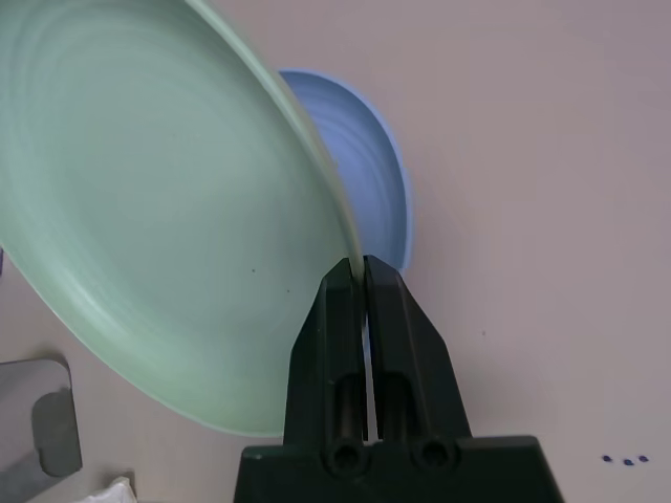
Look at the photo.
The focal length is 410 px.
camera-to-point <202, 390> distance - 0.190 m
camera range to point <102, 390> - 0.279 m
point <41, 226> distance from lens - 0.180 m
